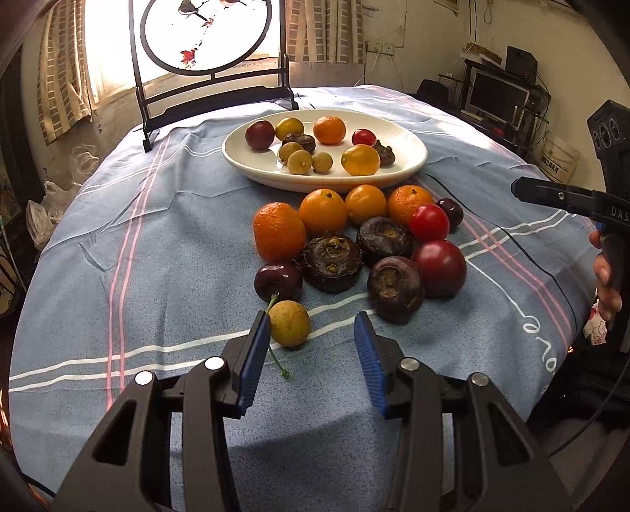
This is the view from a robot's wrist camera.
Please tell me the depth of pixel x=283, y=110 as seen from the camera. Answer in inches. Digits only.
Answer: 19.9
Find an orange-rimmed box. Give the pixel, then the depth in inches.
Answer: no orange-rimmed box visible
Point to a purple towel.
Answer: no purple towel in view
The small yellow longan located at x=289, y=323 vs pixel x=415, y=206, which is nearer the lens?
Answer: small yellow longan located at x=289, y=323
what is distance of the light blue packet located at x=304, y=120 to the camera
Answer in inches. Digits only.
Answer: not in the image
